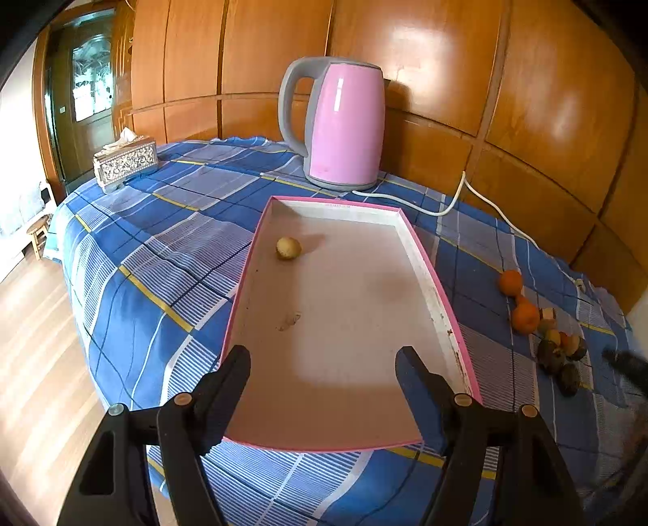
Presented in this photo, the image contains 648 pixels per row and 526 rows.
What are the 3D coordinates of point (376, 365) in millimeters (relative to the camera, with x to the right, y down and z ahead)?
(44, 67, 188)

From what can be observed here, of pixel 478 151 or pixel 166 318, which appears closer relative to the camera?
pixel 166 318

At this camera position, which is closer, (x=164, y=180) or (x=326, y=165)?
(x=326, y=165)

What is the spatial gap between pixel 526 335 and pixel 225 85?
93.1 centimetres

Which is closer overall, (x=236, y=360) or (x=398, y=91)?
(x=236, y=360)

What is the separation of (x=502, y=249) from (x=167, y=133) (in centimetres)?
120.6

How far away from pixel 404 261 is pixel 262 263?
166 mm

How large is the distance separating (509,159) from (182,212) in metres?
0.64

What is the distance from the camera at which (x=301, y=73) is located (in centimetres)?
28.8

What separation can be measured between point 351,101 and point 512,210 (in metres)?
0.43

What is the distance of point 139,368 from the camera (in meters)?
0.18

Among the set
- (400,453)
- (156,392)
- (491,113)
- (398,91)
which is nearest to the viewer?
(400,453)

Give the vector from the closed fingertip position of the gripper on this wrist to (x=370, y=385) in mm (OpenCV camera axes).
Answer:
(37, 44, 45)

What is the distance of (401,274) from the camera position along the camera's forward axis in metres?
0.27

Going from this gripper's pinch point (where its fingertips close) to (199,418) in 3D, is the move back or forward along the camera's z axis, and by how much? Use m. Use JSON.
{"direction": "back", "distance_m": 0.069}

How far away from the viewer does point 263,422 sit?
0.15 meters

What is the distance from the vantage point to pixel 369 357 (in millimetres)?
194

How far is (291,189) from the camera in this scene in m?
0.41

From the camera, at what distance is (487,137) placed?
0.38 metres

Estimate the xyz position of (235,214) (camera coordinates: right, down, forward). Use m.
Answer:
(-0.125, -0.098, 0.337)

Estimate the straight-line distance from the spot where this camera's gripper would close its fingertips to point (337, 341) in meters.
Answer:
0.07

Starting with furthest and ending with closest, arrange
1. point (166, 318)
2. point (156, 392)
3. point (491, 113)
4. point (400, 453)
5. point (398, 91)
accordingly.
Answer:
point (398, 91) → point (491, 113) → point (166, 318) → point (156, 392) → point (400, 453)

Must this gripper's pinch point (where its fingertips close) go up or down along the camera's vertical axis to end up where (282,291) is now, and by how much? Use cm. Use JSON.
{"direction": "up", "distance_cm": 2.6}

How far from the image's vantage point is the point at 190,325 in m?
0.20

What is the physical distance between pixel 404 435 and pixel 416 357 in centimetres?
9.5

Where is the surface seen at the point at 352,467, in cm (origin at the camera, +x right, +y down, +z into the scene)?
(2.2, 12.9, 13.7)

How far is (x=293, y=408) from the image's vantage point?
158 mm
